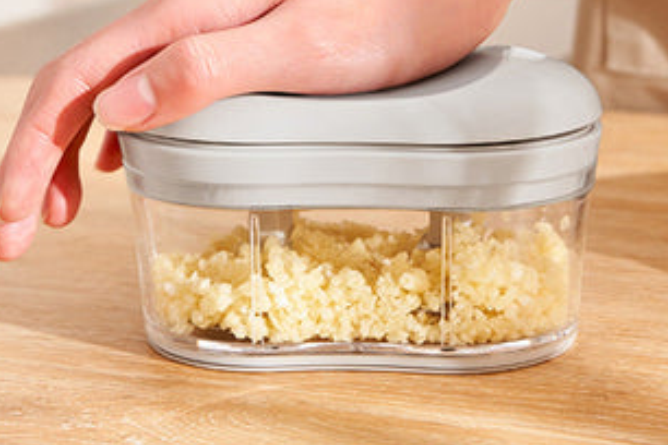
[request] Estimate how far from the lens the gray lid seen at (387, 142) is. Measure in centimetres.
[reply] Approx. 69.3 centimetres.
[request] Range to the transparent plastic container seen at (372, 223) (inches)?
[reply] Approx. 27.9 inches.
